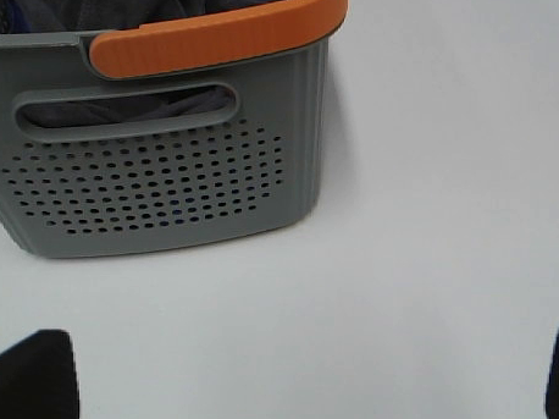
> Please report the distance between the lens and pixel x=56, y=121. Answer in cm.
~35.4 cm.
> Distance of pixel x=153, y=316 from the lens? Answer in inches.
~16.4 in.
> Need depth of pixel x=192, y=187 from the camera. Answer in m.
~0.396 m.
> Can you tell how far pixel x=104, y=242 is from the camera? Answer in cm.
~43.1 cm.
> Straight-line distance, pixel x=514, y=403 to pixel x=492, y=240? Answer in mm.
~129 mm.
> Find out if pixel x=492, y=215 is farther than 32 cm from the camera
Yes.
